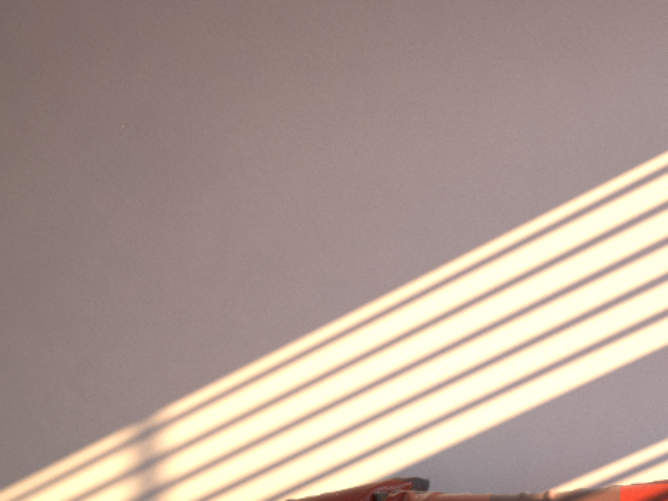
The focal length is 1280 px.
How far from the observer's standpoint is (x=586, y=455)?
2.59 m

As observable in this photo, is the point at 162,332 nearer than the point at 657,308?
No

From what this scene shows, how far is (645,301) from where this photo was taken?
2585mm

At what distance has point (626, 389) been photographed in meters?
2.58

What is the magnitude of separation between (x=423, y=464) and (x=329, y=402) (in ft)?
0.84

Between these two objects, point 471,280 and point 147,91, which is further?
point 147,91

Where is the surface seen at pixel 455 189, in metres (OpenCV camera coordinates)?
(0.26, -0.13, 2.76)

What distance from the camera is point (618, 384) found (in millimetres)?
2585

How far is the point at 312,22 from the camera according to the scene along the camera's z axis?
2.92 m

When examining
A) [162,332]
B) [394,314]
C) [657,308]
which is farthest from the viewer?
[162,332]

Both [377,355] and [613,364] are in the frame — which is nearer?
[613,364]

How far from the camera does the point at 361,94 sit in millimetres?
2860

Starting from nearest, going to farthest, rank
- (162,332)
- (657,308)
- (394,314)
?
1. (657,308)
2. (394,314)
3. (162,332)

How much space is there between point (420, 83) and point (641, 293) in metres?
0.66

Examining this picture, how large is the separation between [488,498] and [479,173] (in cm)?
72

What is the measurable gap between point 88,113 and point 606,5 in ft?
4.03

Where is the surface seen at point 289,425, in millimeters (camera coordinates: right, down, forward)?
(-100, 389, 2835)

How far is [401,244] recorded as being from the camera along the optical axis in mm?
2787

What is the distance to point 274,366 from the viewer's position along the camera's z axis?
286 cm

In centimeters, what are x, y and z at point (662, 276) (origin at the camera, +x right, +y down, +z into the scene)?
(67, 5, 258)

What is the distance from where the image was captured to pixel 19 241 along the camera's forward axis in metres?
3.14

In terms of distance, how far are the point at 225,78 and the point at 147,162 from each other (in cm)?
27

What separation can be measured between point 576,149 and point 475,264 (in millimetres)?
316
